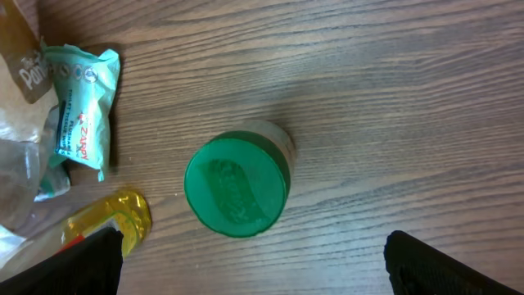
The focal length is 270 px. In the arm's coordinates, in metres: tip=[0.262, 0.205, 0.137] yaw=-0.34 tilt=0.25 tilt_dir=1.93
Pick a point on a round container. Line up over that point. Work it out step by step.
Round container: at (239, 171)
Going straight down, the gripper lands at: (277, 181)
Offset right in the image ≈ -0.023 m
Offset up in the image ≈ 0.005 m
Image right, in the arm's axes = (cos(yaw), sin(yaw)) = (cos(-0.34), sin(-0.34)) = (0.943, -0.333)
Image up, in the arm's axes = (-sin(yaw), cos(yaw)) = (0.333, 0.943)
Move = offset right × image right + offset up × image up = -0.023 × (0.943, -0.333) + 0.005 × (0.333, 0.943) = (-0.020, 0.012) m
Goal = tip + move = (0.262, 0.205) + (-0.020, 0.012) = (0.242, 0.217) m
Distance to move = √((-0.020)² + 0.012²) = 0.023 m
Already lined up (within 0.02 m)? 0.023 ≥ 0.02, so no
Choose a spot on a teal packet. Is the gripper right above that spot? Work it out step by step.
Teal packet: at (86, 72)
Going straight down, the gripper lands at: (277, 181)
Offset right in the image ≈ -0.175 m
Offset up in the image ≈ 0.064 m
Image right, in the arm's axes = (cos(yaw), sin(yaw)) = (cos(-0.34), sin(-0.34)) = (0.943, -0.333)
Image up, in the arm's axes = (-sin(yaw), cos(yaw)) = (0.333, 0.943)
Move = offset right × image right + offset up × image up = -0.175 × (0.943, -0.333) + 0.064 × (0.333, 0.943) = (-0.144, 0.119) m
Goal = tip + move = (0.262, 0.205) + (-0.144, 0.119) = (0.118, 0.324) m
Distance to move = √((-0.144)² + 0.119²) = 0.187 m
Lined up (within 0.02 m)? 0.187 ≥ 0.02, so no
